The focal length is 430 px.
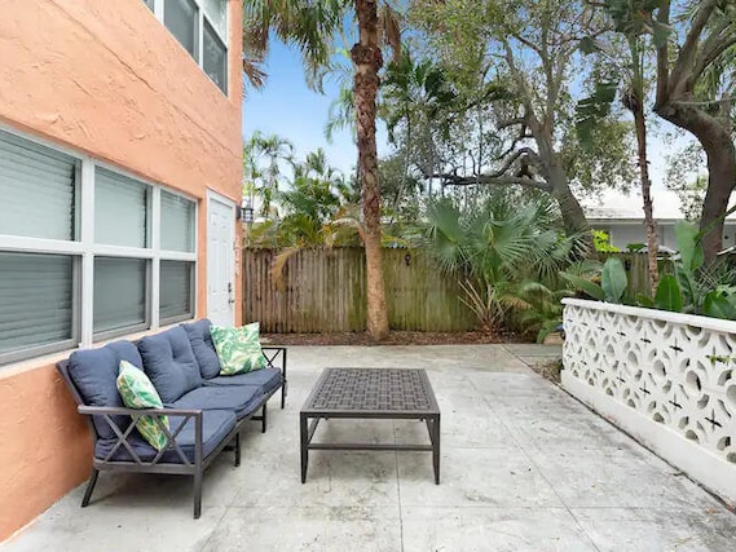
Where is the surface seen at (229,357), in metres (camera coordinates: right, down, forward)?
(-1.30, 0.77, 4.12)

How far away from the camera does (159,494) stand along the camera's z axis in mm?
2753

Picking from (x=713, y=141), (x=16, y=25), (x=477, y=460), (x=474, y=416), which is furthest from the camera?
(x=713, y=141)

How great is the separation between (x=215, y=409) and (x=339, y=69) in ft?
36.4

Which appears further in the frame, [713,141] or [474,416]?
[713,141]

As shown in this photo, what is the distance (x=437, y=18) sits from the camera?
7.74 meters

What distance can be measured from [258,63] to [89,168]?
21.4ft

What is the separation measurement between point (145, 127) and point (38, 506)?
280 cm

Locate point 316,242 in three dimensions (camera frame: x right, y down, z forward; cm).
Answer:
(-104, -68, 883)

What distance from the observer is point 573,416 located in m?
4.11

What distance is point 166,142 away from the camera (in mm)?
4063

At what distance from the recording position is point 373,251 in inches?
309

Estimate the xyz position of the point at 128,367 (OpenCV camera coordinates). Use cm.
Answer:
(-145, 56, 270)

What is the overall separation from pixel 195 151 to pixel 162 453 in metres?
3.29

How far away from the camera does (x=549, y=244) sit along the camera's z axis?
7.58 meters

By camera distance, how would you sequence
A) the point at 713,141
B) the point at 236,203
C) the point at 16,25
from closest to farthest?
the point at 16,25 → the point at 236,203 → the point at 713,141

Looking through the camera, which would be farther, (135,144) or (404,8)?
(404,8)

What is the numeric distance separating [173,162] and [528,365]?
17.6 ft

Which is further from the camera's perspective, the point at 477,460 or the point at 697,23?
the point at 697,23

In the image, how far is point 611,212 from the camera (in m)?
13.5

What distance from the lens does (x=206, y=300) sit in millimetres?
5181

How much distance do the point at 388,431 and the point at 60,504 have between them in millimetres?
2318

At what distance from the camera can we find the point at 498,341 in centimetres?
825
